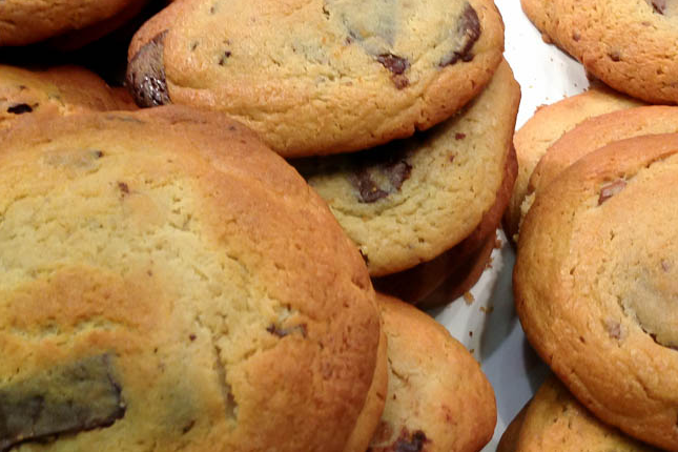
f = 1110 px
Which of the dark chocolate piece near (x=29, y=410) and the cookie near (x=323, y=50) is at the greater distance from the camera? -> cookie
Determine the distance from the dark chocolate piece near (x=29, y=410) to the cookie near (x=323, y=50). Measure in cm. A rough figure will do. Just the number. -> 11
